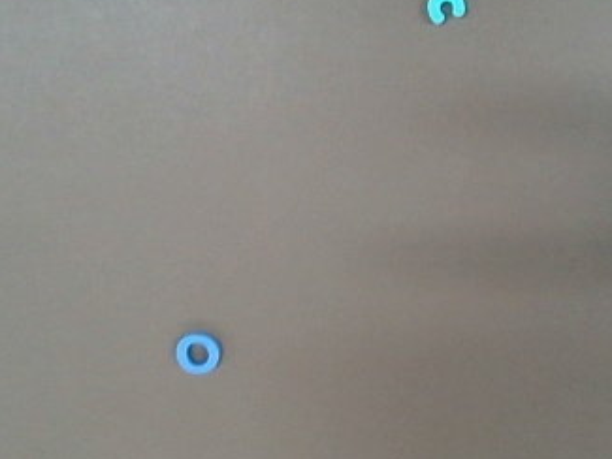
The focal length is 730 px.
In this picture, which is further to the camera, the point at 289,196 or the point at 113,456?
the point at 113,456

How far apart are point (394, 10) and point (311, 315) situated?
230 mm

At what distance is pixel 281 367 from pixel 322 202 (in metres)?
0.135

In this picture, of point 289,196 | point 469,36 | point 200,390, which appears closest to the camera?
point 469,36

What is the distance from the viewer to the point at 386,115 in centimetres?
51.5

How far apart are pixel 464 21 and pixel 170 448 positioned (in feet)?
1.301

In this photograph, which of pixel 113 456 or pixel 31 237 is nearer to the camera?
pixel 31 237

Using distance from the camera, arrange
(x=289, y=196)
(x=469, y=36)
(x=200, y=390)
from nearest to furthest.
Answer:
1. (x=469, y=36)
2. (x=289, y=196)
3. (x=200, y=390)

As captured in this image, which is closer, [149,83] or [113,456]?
[149,83]

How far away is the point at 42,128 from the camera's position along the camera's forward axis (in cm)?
53.7

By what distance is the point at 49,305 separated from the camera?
0.569 m

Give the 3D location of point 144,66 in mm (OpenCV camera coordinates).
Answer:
(-112, -114, 521)

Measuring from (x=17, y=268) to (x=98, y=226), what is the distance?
7.1cm

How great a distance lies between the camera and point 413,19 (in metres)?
0.498

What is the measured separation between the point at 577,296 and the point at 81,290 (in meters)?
0.374

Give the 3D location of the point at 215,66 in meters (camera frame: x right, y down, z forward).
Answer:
(-0.062, -0.114, 0.517)

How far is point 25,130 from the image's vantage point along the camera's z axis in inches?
21.18

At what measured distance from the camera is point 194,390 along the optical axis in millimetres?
577

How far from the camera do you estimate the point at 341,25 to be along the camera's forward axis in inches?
19.81

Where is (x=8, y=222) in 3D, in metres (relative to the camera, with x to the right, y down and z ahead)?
(-0.218, -0.005, 0.556)

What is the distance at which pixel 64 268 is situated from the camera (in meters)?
0.561

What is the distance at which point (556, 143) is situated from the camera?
20.08 inches

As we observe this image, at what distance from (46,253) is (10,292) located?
4.4 centimetres
